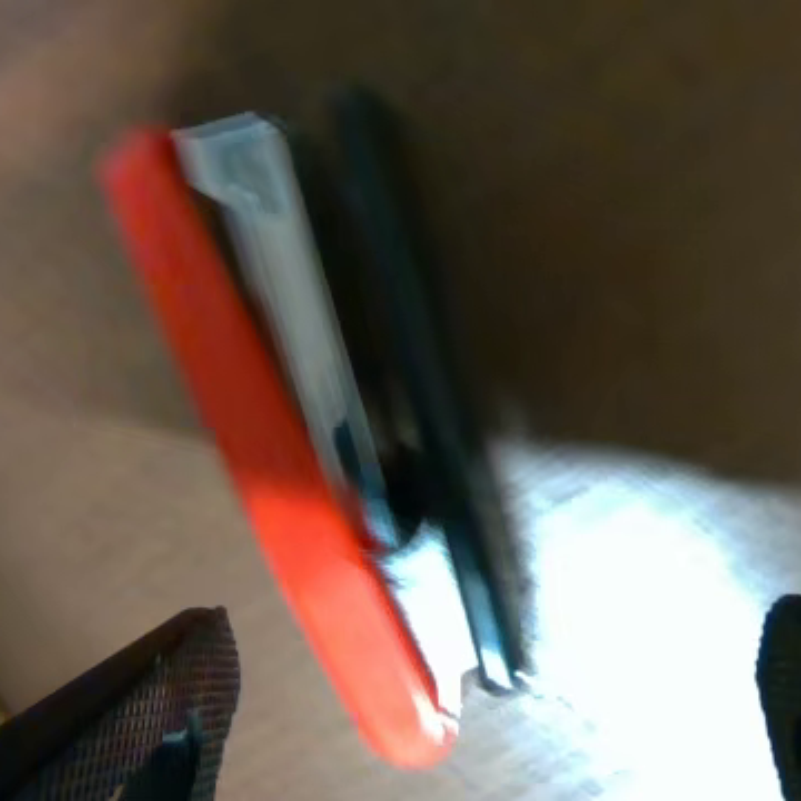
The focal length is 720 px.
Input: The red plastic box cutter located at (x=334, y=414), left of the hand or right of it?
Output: Left
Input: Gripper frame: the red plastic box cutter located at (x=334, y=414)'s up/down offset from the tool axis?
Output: Up: 2.4 cm
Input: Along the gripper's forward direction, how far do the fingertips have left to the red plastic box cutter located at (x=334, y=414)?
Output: 2.5 cm
